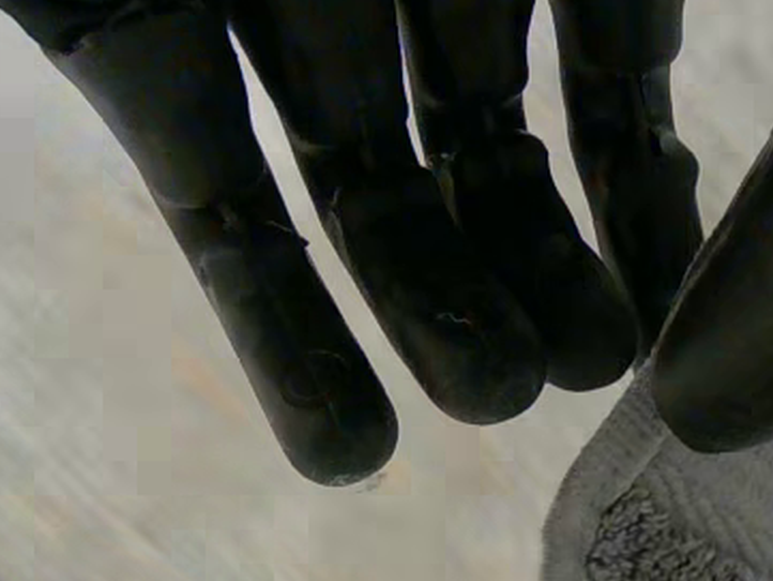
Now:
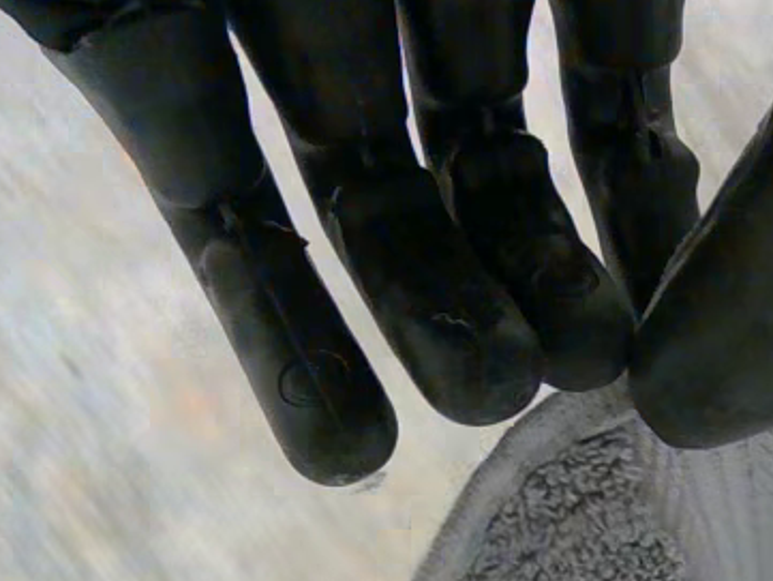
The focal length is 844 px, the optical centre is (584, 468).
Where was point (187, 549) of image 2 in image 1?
out of view
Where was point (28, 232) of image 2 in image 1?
[179, 505]
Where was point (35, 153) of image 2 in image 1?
[163, 441]
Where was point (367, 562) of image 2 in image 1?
out of view
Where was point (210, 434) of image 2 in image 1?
out of view
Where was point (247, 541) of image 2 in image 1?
out of view
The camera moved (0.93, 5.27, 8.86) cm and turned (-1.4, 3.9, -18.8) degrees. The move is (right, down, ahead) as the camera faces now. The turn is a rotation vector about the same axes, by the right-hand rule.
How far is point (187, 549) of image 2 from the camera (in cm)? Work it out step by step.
Match in image 1: out of view, so can't triangulate
Depth ≈ 52.6 cm
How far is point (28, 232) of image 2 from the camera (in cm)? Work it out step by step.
Match in image 1: (179, 505)
Lens distortion: small
Without the rotation = (179, 505) rotated by (1.4, -3.9, 18.8) degrees = (120, 339)
Shift in y = 339 − 232 = 107 px
Pixels from centre = 339 − 468 = -129 px
Depth = (focal length × move down − pixels from centre × move ahead) ÷ shift = (844 × 5.27 − (-129) × 8.86) ÷ 107 = (4447.88 − (-1142.94)) ÷ 107 = 5590.82 ÷ 107 = 52.3 cm
